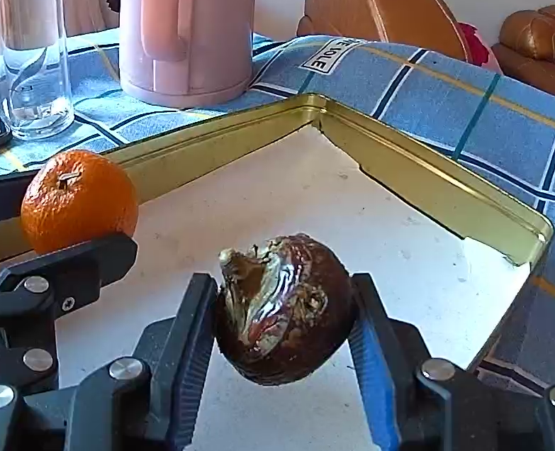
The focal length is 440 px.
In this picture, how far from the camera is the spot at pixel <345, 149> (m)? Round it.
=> About 0.31 m.
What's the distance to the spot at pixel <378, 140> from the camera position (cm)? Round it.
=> About 28 cm.
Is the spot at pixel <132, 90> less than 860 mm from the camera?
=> yep
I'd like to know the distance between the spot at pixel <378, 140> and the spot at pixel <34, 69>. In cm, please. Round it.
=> Around 27 cm, point to point.
